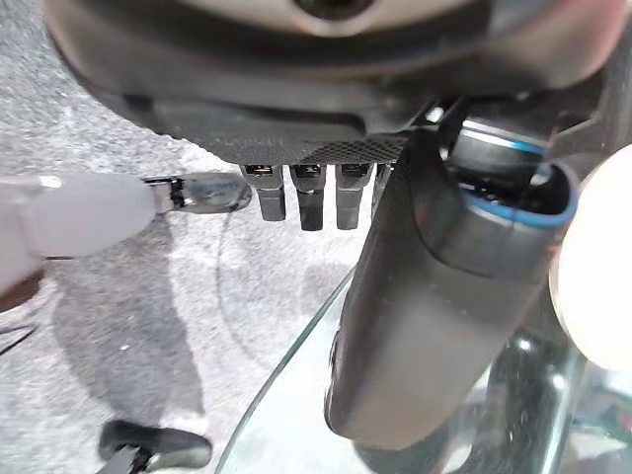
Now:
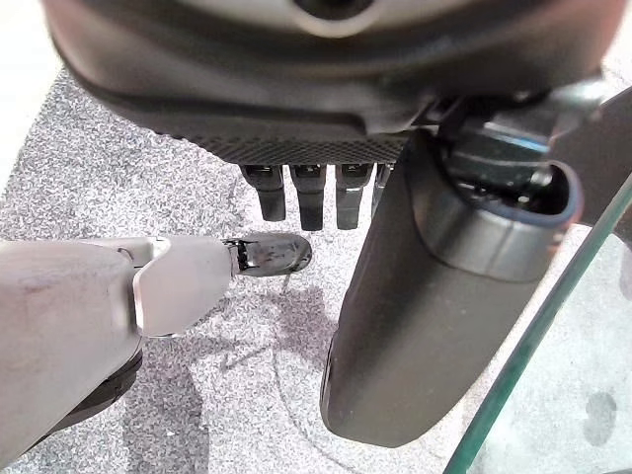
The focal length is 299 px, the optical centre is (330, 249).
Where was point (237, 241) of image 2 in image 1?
[174, 179]
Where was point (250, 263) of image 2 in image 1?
[188, 200]
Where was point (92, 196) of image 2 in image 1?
[26, 127]
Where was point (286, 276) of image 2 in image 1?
[228, 215]
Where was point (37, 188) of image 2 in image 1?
out of view
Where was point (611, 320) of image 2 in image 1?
hidden
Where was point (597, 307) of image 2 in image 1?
hidden
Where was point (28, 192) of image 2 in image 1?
out of view
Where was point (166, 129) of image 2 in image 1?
on the gripper
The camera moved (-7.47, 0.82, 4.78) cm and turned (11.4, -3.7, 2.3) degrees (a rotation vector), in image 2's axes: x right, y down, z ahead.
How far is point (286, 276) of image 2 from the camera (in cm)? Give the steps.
Match in image 1: (228, 215)
Lens distortion: small
With the camera's turn undone = (228, 215) rotated by (-11.4, 3.7, -2.3) degrees = (249, 278)
Shift in x = 249 − 286 = -37 px
Pixels from centre = 249 − 330 = -81 px
Depth = (focal length × move right − pixels from centre × move ahead) / shift = (299 × (-7.47) − (-81) × 4.78) / (-37) = (-2233.53 − (-387.18)) / (-37) = -1846.35 / (-37) = 49.9 cm
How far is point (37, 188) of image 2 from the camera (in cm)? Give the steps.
Match in image 1: out of view, so can't triangulate
Estimated depth ≈ 45.2 cm
